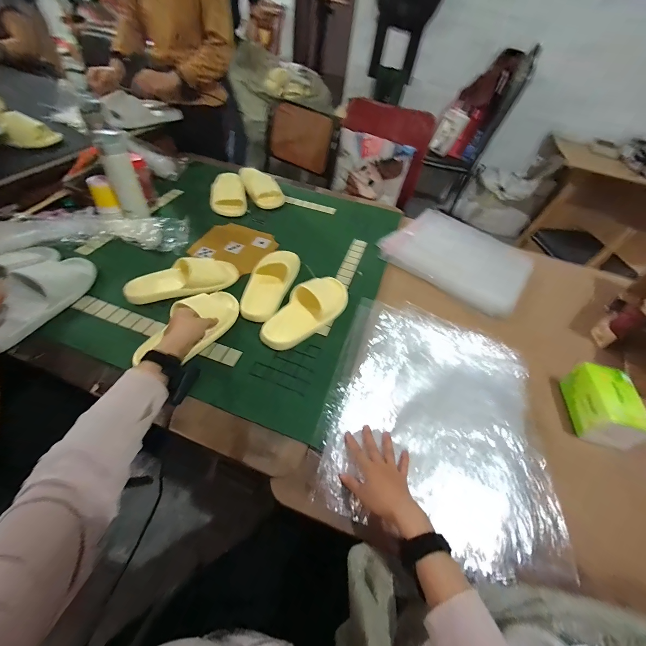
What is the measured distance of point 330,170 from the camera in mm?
1384

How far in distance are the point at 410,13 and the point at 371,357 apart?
7.254 ft

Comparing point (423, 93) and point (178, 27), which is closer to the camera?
point (178, 27)

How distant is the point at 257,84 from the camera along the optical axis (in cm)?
148.8

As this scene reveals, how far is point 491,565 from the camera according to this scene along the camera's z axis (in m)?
0.431

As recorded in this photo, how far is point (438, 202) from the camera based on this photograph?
2128 millimetres

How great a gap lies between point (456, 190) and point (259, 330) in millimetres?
2000

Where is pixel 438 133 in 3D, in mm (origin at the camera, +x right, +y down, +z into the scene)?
(756, -1245, 1907)

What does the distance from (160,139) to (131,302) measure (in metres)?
0.727

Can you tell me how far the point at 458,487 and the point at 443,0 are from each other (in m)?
2.382

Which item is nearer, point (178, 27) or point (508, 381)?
point (508, 381)

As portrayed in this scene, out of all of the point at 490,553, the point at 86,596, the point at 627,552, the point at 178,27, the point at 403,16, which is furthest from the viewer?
the point at 403,16

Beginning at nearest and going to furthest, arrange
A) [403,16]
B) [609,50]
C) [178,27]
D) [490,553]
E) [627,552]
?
[490,553], [627,552], [178,27], [609,50], [403,16]

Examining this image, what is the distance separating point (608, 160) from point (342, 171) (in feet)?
5.202

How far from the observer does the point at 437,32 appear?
5.549 feet

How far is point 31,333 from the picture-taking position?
22.68 inches

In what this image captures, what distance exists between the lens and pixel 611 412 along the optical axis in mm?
514

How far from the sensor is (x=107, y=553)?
0.830m

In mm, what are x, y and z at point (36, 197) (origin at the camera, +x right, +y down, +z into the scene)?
(-792, -347, 803)

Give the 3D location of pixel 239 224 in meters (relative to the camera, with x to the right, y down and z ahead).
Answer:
(-0.272, -0.320, 0.943)

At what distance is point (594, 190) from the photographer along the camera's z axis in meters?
1.516

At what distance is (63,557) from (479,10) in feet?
8.303
